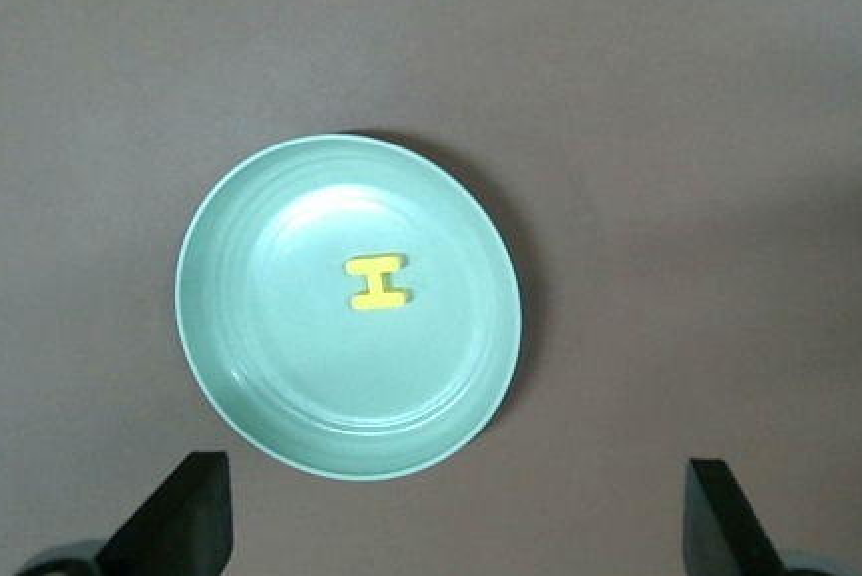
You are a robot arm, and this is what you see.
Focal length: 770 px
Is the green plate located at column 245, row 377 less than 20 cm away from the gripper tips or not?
No
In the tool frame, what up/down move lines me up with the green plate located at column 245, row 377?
6.6 cm down
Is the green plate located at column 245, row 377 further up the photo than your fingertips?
Yes
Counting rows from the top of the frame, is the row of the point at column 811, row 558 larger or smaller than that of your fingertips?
Larger
